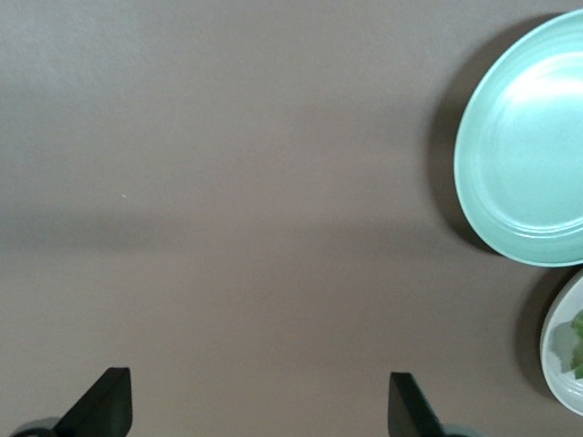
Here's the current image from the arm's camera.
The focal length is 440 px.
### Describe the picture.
A mint-green plate and a white dish holding something green sit partly in view at the right of a plain grey-brown surface, with two dark gripper fingers at the bottom edge.

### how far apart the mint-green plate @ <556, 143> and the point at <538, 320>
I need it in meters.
Estimated: 0.169 metres.

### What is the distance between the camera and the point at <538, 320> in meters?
It's about 0.414 metres away.

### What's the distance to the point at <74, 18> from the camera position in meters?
That's 0.309 metres.

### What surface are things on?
They are on a plain, smooth grey-brown surface.

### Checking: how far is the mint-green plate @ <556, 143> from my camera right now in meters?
0.354 metres.

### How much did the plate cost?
Can't tell from the photo.

